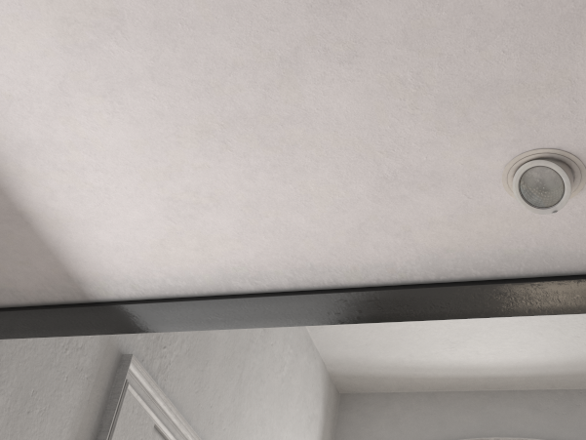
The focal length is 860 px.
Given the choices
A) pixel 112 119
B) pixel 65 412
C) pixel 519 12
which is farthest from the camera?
pixel 65 412

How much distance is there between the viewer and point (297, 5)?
5.37 feet

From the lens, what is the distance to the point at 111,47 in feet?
5.86

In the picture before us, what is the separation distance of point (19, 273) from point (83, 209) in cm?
42

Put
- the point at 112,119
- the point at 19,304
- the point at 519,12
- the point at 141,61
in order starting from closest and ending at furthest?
the point at 519,12 → the point at 141,61 → the point at 112,119 → the point at 19,304

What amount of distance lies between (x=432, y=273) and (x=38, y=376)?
5.43ft

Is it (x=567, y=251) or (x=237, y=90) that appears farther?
(x=567, y=251)

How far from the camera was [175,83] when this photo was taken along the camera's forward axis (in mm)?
1836

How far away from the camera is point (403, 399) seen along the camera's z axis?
658cm

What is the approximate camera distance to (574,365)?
19.7 ft

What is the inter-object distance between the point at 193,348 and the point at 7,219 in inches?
86.6

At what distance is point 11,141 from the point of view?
206 centimetres

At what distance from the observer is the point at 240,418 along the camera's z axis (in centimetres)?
488

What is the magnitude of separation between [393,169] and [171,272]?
2.48ft

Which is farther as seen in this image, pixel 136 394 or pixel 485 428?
pixel 485 428

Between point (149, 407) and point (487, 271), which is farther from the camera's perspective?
point (149, 407)

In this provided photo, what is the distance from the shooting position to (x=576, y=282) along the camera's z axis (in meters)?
2.12

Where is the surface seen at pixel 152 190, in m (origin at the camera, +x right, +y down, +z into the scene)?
(-0.34, -0.07, 2.12)

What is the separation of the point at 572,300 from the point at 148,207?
1.10m

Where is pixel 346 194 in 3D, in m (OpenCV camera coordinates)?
(0.13, -0.06, 2.02)

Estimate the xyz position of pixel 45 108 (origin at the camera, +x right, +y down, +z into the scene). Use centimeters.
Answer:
(-56, -25, 196)

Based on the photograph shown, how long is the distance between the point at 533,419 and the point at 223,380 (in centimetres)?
262

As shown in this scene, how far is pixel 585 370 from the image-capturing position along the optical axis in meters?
6.02
